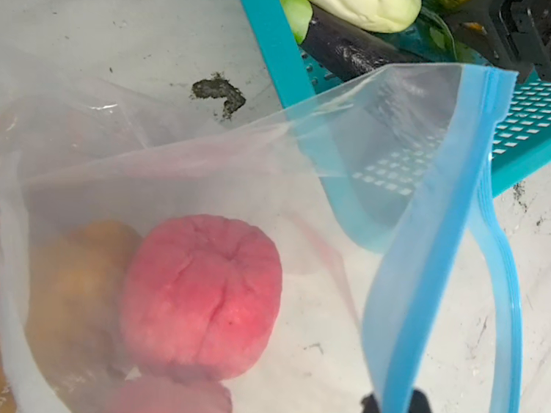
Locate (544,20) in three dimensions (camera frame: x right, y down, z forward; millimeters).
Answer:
(159, -104, 261)

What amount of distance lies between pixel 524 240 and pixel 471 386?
118mm

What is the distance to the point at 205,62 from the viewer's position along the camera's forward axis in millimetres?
318

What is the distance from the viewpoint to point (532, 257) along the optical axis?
1.288 feet

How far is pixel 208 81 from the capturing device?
31.9cm

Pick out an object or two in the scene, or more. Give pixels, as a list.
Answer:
- zipper (458, 179)
- zip-top bag (164, 164)

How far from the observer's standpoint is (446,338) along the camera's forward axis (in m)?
0.371

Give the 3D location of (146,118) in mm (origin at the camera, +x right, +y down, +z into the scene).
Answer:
(-70, -49, 310)

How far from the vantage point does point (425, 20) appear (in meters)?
0.336

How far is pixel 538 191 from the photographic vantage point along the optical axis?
395 millimetres

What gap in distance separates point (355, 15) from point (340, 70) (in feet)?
0.111

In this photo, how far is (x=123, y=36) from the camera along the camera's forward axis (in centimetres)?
30.6

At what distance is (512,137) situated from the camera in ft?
0.952
